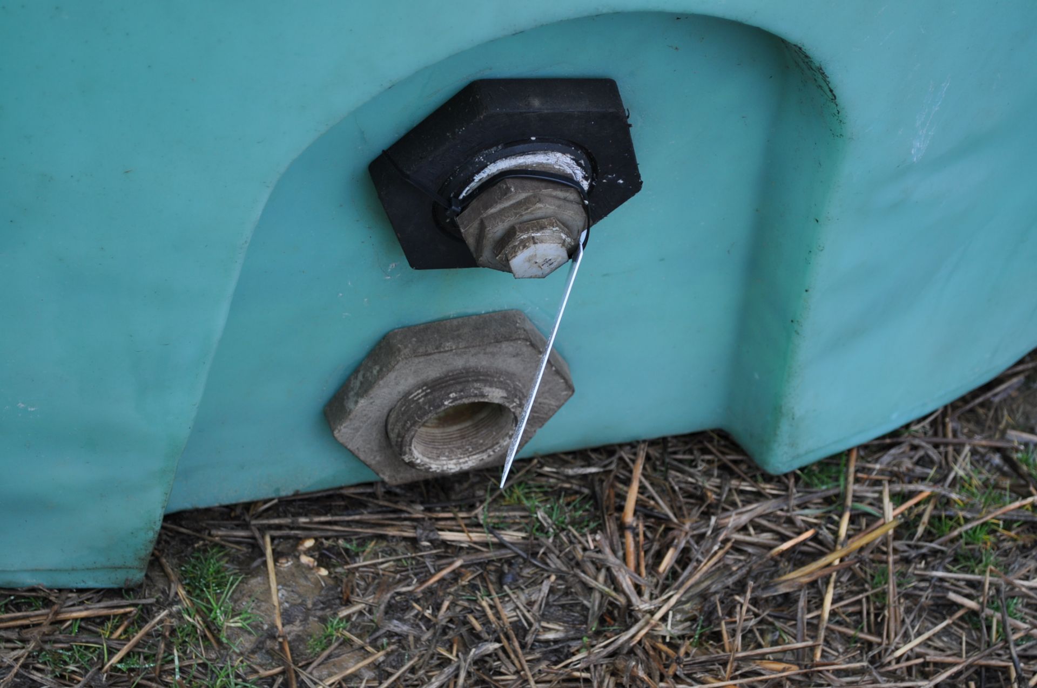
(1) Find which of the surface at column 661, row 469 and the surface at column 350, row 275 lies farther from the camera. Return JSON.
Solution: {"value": "surface at column 661, row 469"}
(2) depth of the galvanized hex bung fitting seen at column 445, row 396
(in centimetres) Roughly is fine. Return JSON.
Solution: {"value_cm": 82}
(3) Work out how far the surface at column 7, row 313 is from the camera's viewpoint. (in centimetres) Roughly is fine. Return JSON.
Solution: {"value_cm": 68}
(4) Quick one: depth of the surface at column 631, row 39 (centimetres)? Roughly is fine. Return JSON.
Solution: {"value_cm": 71}
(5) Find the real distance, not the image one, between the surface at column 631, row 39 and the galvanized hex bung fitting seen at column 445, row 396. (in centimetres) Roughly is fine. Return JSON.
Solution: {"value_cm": 22}
